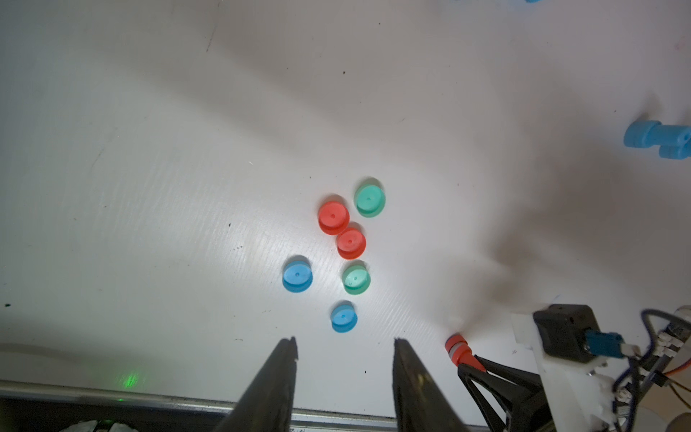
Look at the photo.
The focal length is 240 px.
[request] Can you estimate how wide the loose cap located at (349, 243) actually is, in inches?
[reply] Approx. 1.1 in
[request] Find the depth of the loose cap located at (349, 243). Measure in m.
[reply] Approx. 0.213 m
